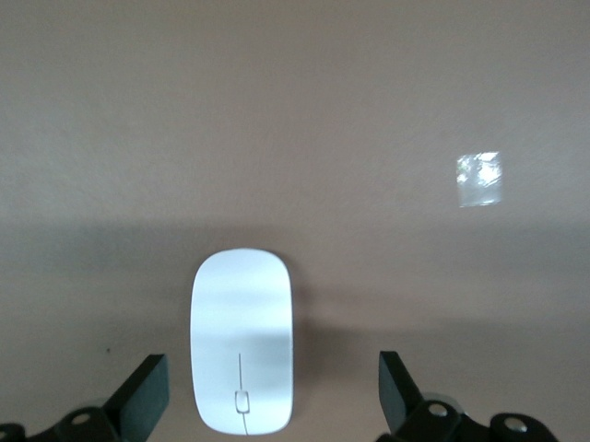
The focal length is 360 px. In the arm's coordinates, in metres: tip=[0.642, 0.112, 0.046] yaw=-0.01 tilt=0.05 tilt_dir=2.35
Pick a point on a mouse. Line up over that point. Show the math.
Mouse: pixel (241, 303)
Going straight down, the gripper lands at: (282, 331)
Error right in the picture ~ -0.024 m
Error up in the picture ~ 0.015 m
Picture right, in the arm's axes = (cos(yaw), sin(yaw)) = (cos(-0.01), sin(-0.01)) = (1.000, -0.010)
Picture up, in the arm's axes = (-sin(yaw), cos(yaw)) = (0.010, 1.000)
Move = error right * picture right + error up * picture up = -0.024 * (1.000, -0.010) + 0.015 * (0.010, 1.000) = (-0.024, 0.015) m
New position = tip + move = (0.642, 0.112) + (-0.024, 0.015) = (0.618, 0.127) m
Distance to move = sqrt((-0.024)**2 + 0.015**2) = 0.028 m
Lined up before the move (within 0.02 m)? 0.028 >= 0.02, so no
